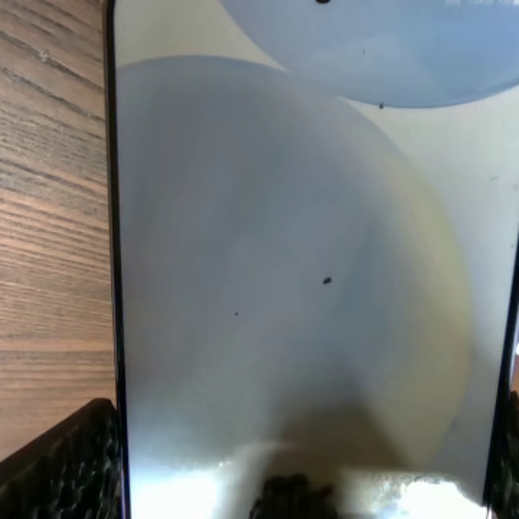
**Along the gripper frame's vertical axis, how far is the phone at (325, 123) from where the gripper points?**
Up: 59 mm

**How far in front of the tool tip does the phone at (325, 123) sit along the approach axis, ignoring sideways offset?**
Approximately 7 mm

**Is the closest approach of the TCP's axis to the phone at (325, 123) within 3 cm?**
No

